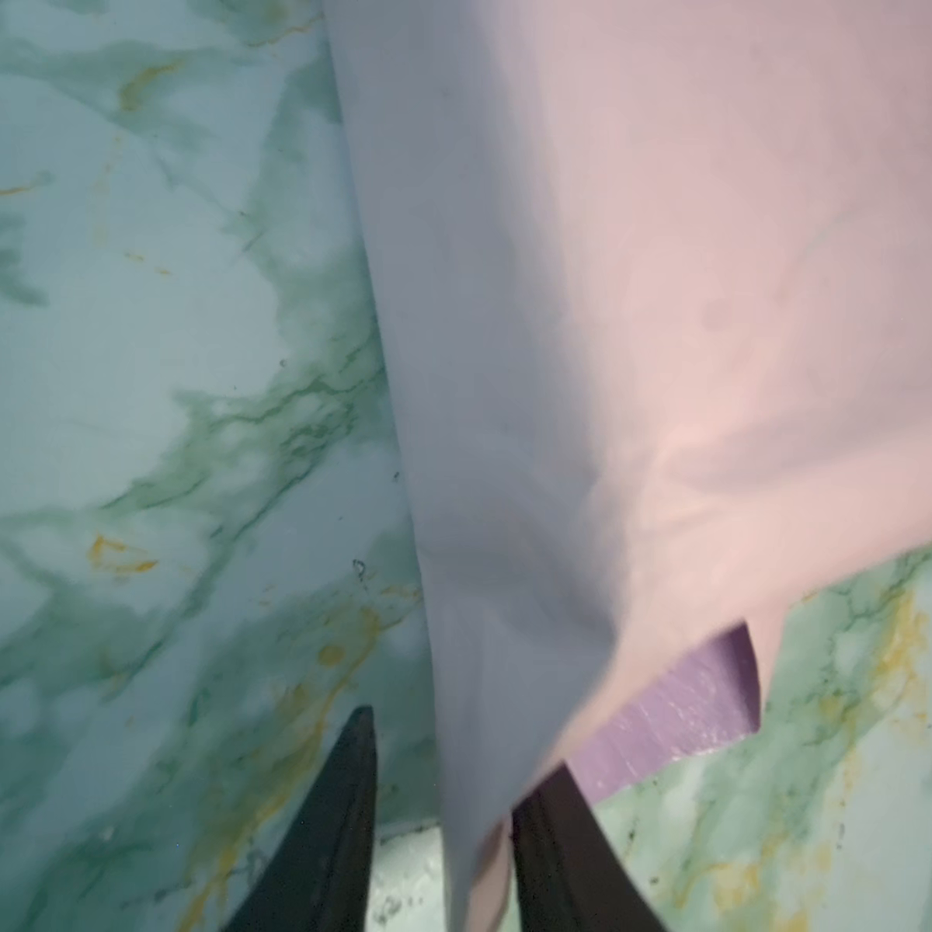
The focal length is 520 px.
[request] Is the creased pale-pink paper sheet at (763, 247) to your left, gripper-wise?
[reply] no
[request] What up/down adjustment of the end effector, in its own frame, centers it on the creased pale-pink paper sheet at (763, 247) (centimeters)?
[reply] up 8.0 centimetres
